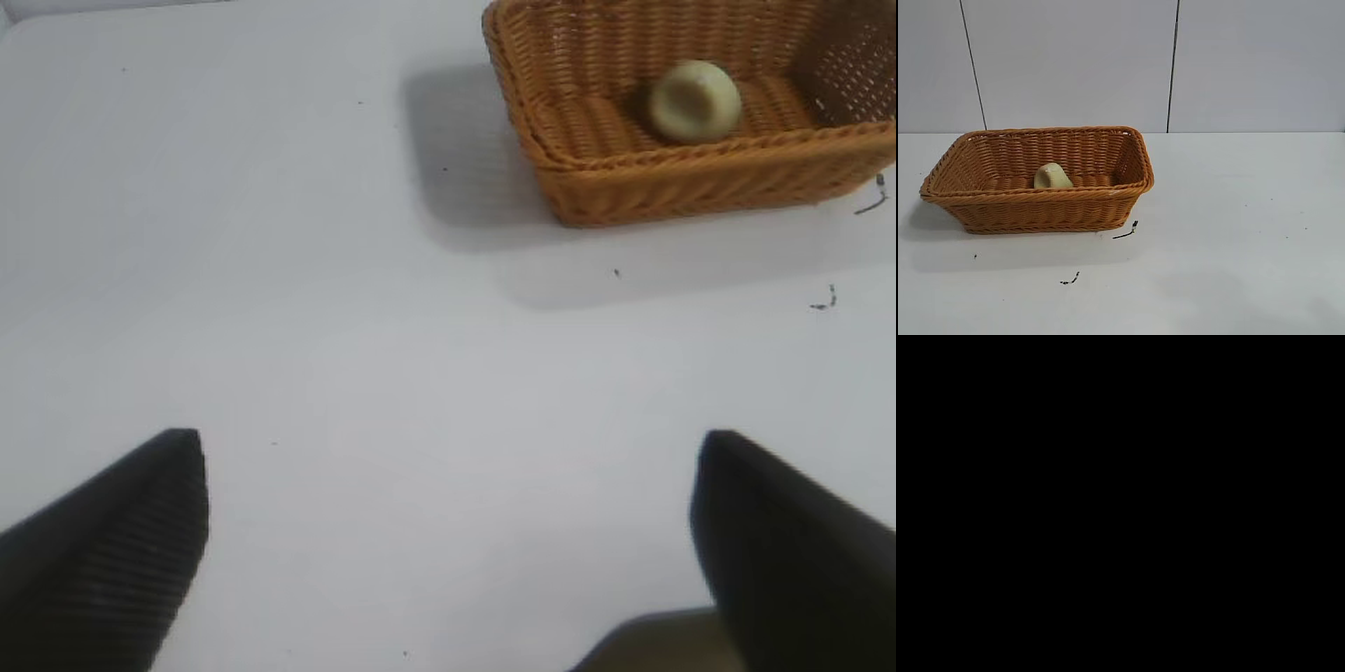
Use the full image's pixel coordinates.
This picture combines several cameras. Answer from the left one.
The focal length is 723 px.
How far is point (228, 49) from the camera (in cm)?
58.0
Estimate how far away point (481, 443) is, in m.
0.374
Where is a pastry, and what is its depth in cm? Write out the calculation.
Position in the image: (693, 102)
Opposite edges: (647, 102), (741, 102)
Size in the image = 741 - 647 = 94 px
True size ≈ 6.0 cm
Depth = focal length * true size / size in the image = 723 * 6.0 / 94 = 46.1 cm
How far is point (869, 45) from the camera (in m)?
0.475
